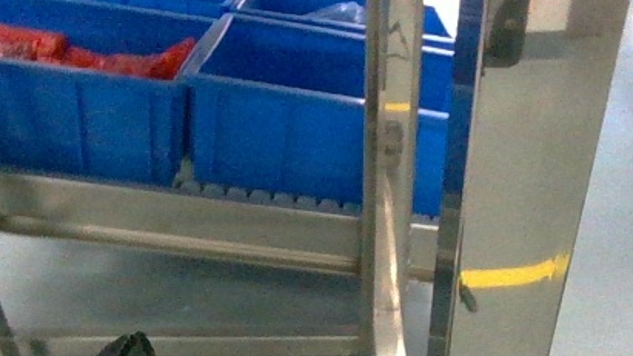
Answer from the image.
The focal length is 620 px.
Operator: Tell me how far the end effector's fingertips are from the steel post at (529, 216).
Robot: about 10.1 centimetres
